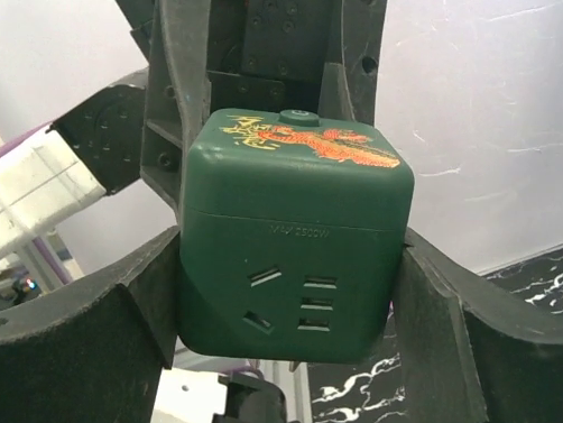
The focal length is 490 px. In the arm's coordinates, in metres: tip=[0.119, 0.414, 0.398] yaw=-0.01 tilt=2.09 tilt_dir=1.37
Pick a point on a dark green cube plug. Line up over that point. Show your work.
Dark green cube plug: at (297, 177)
Where the gripper would land: (288, 237)
Error right in the image ≈ 0.012 m
Error up in the image ≈ -0.028 m, after correcting for the viewing angle (in raw pixels, the point is above the landing spot)
Image right, in the arm's axes = (cos(yaw), sin(yaw)) = (cos(-0.01), sin(-0.01)) = (1.000, -0.010)
Image up, in the arm's axes = (-sin(yaw), cos(yaw)) = (0.010, 1.000)
Move = error right × image right + error up × image up = 0.012 × (1.000, -0.010) + (-0.028) × (0.010, 1.000) = (0.012, -0.028) m
Goal = tip + move = (0.119, 0.414) + (0.012, -0.028) = (0.131, 0.386) m
Distance to move = √(0.012² + (-0.028)²) = 0.030 m
Lined up before moving (within 0.02 m)? 0.030 ≥ 0.02, so no
